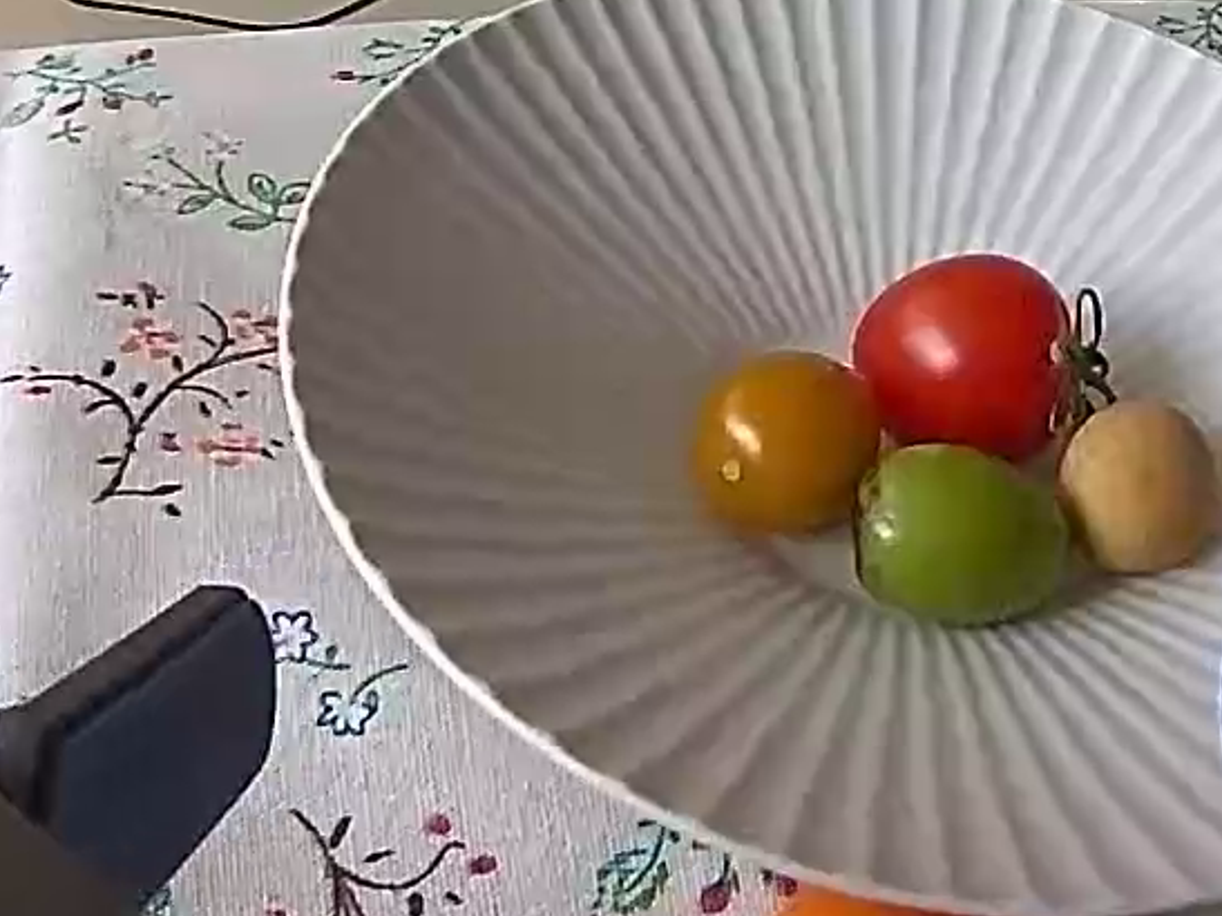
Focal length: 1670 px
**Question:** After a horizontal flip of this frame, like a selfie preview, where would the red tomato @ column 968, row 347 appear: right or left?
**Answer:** Left

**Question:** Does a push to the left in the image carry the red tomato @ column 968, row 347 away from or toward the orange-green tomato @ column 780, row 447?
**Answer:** Toward

